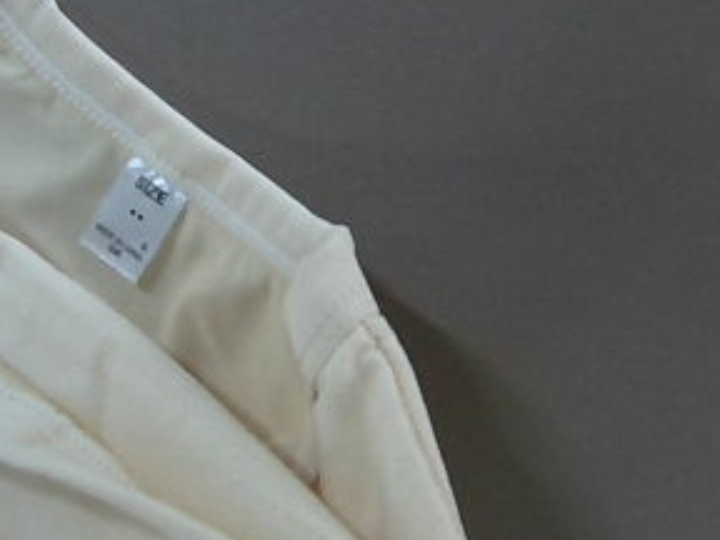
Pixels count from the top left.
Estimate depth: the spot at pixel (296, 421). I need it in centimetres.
Maybe 24.8 cm.
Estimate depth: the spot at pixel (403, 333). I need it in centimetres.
Maybe 28.9 cm.
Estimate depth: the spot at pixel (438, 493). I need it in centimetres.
Maybe 22.5 cm.
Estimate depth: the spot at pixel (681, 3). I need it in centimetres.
Maybe 27.5 cm.
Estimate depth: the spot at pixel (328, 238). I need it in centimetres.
Maybe 25.0 cm.
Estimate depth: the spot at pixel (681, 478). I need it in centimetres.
Maybe 27.6 cm.
